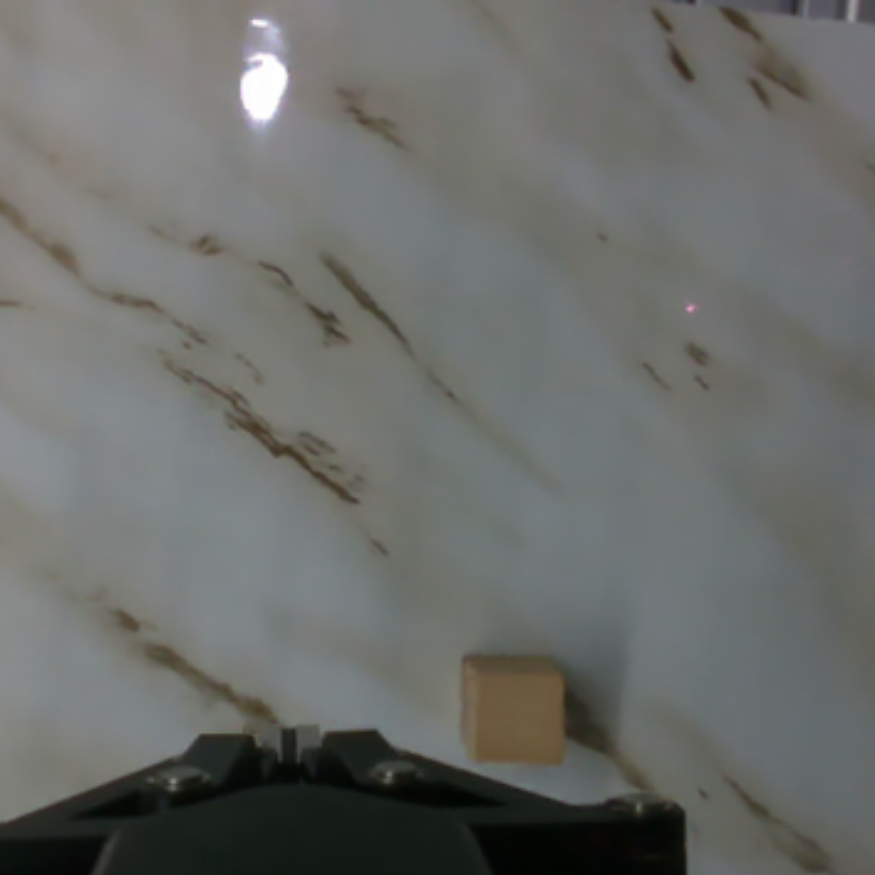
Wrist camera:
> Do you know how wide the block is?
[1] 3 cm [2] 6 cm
1
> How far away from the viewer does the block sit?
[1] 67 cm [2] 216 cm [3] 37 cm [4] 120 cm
3
